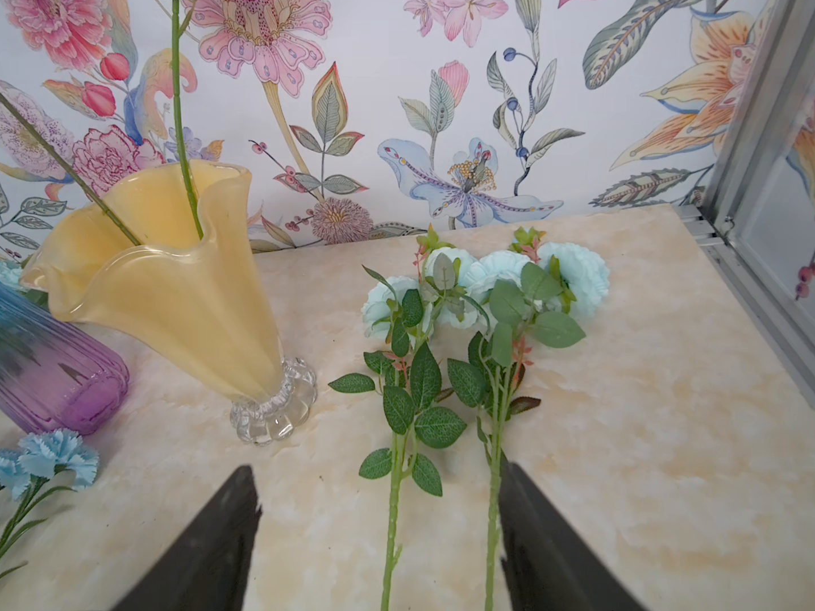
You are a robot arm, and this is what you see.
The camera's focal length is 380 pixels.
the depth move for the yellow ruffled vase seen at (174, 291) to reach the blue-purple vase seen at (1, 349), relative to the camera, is farther
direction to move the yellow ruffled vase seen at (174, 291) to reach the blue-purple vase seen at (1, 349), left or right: left
